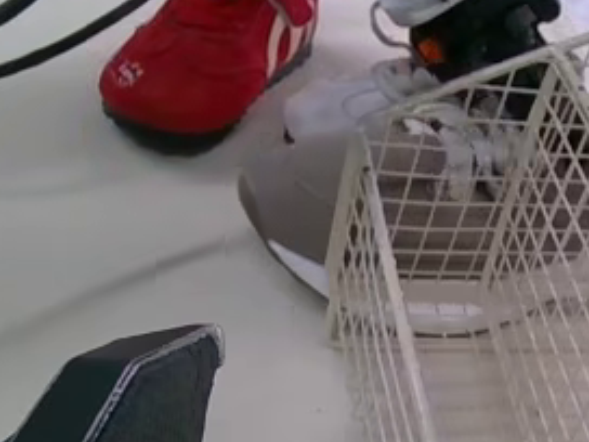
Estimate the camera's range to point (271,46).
It's about 18.6in away.
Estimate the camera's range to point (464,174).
It's about 13.1in away.
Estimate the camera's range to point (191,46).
It's about 17.0in away.
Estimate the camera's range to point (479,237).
It's about 13.6in away.
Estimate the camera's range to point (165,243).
It's about 15.0in away.
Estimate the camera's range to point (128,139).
It's about 17.4in away.
